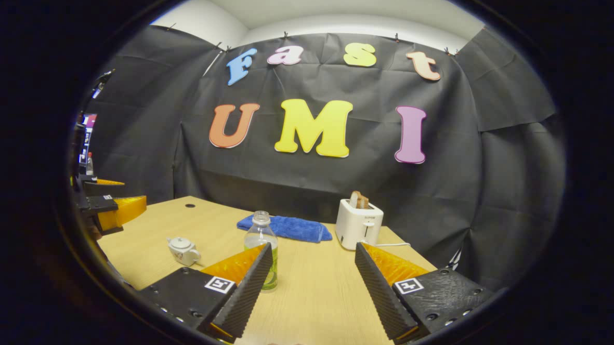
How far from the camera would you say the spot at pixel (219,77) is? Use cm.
96.7 cm
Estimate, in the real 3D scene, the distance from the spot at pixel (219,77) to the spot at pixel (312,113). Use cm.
91.3 cm
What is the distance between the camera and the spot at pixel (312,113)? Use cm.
78.3 cm
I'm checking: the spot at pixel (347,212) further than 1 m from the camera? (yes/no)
no
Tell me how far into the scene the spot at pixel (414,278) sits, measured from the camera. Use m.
0.061 m
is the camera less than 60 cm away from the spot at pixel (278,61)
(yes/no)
no
